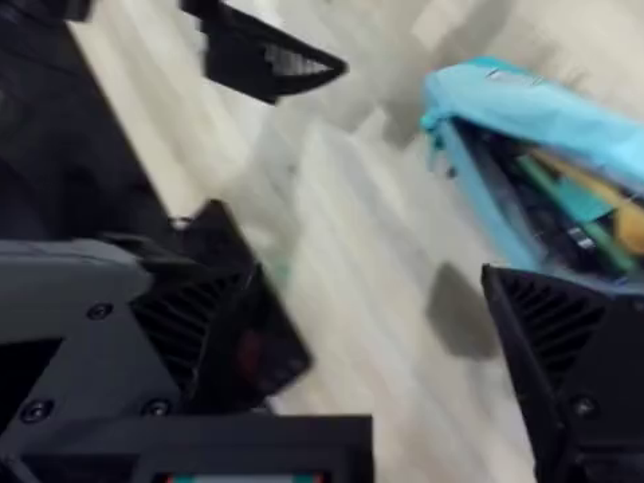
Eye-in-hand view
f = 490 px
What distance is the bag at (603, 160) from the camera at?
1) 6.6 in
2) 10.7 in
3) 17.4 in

2) 10.7 in

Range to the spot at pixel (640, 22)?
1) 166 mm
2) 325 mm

2) 325 mm

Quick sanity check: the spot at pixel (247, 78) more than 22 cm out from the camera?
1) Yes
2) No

1) Yes

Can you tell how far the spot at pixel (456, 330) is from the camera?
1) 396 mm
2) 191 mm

1) 396 mm

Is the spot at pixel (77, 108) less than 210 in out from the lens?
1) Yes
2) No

1) Yes

